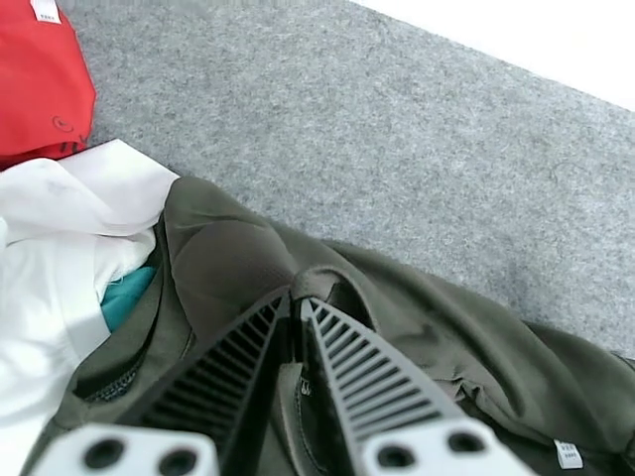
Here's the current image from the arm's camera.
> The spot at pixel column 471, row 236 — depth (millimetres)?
280 mm
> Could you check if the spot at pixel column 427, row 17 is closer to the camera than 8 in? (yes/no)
no
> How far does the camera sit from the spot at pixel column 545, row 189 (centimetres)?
30.2 cm
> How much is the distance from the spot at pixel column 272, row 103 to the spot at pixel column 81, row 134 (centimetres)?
11.0 cm
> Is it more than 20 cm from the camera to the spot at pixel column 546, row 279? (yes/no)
yes
